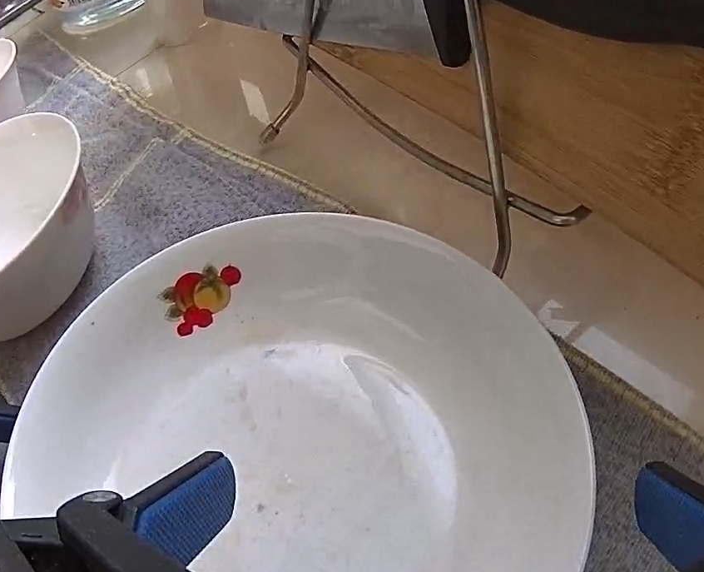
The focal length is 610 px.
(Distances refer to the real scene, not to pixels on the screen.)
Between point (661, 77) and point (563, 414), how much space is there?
9.6cm

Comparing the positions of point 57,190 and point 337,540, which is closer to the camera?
point 337,540

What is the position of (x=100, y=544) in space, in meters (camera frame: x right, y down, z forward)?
(-0.036, 0.034, 0.075)

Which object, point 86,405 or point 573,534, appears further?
point 86,405

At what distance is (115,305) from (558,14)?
171 mm

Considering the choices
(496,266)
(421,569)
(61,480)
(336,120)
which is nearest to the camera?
(421,569)

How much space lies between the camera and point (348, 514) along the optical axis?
179 millimetres

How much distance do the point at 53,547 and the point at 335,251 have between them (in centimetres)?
14.8

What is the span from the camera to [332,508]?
0.593ft

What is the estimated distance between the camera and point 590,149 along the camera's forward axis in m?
0.168

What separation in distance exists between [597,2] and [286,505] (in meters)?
0.168

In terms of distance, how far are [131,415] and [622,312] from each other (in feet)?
0.596

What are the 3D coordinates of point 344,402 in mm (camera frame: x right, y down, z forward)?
(-3, 38, 201)

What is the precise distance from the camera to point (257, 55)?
353 millimetres

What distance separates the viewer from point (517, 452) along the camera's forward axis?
0.166 m

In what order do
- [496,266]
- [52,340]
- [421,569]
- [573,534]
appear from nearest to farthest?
[573,534], [421,569], [496,266], [52,340]

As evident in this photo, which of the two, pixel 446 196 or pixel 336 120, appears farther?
pixel 336 120

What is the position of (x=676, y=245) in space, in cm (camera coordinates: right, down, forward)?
(9.0, -1.2, 15.6)

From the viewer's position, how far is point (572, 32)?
0.518 feet

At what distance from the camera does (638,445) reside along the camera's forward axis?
181mm

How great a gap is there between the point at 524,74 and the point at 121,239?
19.2 cm

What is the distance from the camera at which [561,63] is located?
0.540ft

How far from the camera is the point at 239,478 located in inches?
7.53
